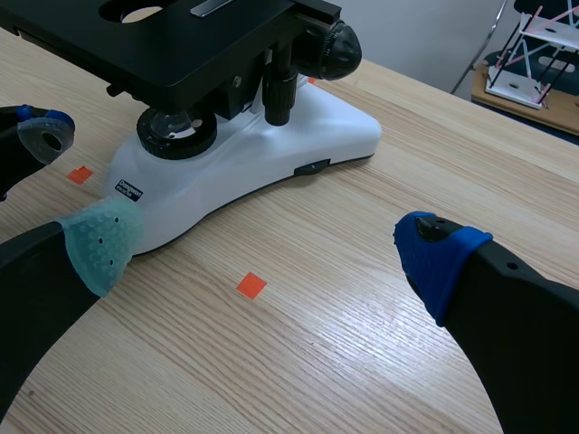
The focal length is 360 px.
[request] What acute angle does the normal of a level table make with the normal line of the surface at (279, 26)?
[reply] 88°
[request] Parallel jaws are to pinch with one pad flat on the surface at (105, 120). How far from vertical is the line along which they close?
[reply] 0°
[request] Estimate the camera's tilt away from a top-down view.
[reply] 34°
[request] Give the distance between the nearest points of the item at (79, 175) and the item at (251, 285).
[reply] 196 mm
